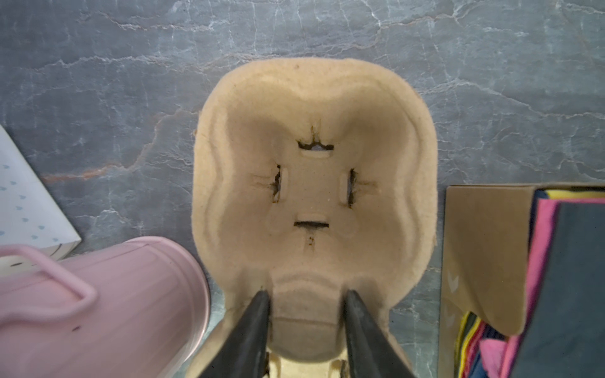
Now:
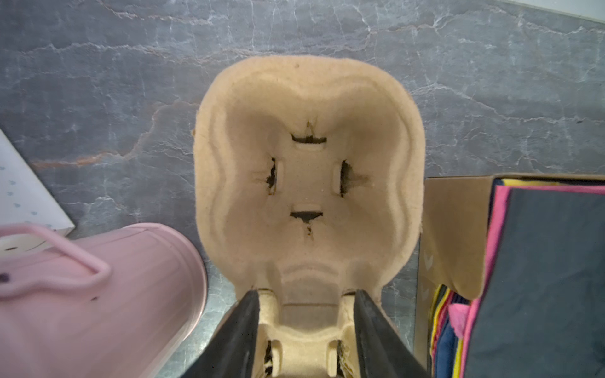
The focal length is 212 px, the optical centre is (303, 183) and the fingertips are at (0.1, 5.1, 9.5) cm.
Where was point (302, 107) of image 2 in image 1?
[303, 109]
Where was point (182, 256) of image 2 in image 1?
[183, 272]
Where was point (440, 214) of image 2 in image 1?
[465, 229]
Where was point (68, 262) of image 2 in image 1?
[53, 287]
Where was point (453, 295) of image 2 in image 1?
[485, 327]
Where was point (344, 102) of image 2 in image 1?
[348, 104]
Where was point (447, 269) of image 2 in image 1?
[476, 295]
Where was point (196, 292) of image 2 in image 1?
[196, 310]
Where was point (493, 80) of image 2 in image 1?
[527, 72]
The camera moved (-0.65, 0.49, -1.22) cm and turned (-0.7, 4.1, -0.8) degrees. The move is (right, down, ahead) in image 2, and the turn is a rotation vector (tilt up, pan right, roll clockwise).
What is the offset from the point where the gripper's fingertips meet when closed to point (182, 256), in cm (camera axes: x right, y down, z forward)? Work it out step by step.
In image 1: (183, 272)
Lens distortion: small
Corrected for the turn = (183, 272) rotated by (0.7, -4.1, 0.8) degrees = (161, 271)
Shift in x = 161 - 182 = -21 px
Pixels from centre = 161 - 303 = -142 px
Depth = (focal length * move right - pixels from centre * move ahead) / shift = (212 * (-0.65) - (-142) * (-1.22)) / (-21) = (-137.8 - 173.24) / (-21) = -311.04 / (-21) = 14.8 cm
Right of the camera ~ -8.5 cm
Down from the camera ~ 4.7 cm
From the fingertips = (right, down, depth) - fingertips = (-8.5, 4.7, 14.8) - (0.1, 5.1, 9.5) = (-8.6, -0.4, 5.3) cm
Between the fingers? no
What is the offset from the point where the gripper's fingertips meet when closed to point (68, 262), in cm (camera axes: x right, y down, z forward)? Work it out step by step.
In image 1: (53, 287)
Lens distortion: small
Corrected for the turn = (53, 287) rotated by (0.7, -4.1, 0.8) degrees = (13, 290)
Shift in x = 13 - 68 = -55 px
Pixels from centre = 13 - 303 = -290 px
Depth = (focal length * move right - pixels from centre * move ahead) / shift = (212 * (-0.65) - (-290) * (-1.22)) / (-55) = (-137.8 - 353.8) / (-55) = -491.6 / (-55) = 8.9 cm
Right of the camera ~ -9.9 cm
Down from the camera ~ 3.1 cm
From the fingertips = (right, down, depth) - fingertips = (-9.9, 3.1, 8.9) - (0.1, 5.1, 9.5) = (-10.0, -2.0, -0.6) cm
Between the fingers? no
